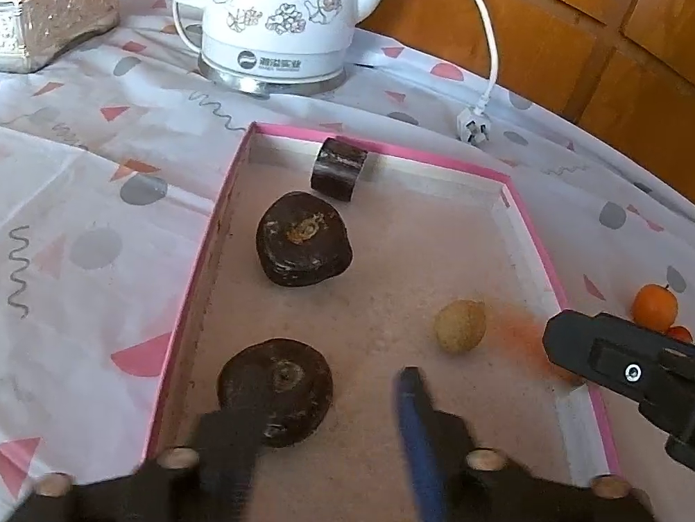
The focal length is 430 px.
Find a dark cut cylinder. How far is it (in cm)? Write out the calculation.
Position in the image: (338, 170)
Edge pixels: (315, 158), (359, 177)
Apparent size = √((359 - 315)² + (177 - 158)²) = 48 px
Real size ≈ 2.8 cm
Depth = focal length × real size / apparent size = 430 × 2.8 / 48 = 25.1 cm
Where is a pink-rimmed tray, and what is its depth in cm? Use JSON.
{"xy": [203, 259], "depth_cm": 18.1}
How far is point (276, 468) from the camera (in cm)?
14.8
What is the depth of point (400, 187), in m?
0.29
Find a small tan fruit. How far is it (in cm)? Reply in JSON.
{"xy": [460, 325], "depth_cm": 19.2}
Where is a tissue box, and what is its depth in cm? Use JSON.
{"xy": [45, 14], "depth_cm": 31.6}
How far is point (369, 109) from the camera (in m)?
0.37
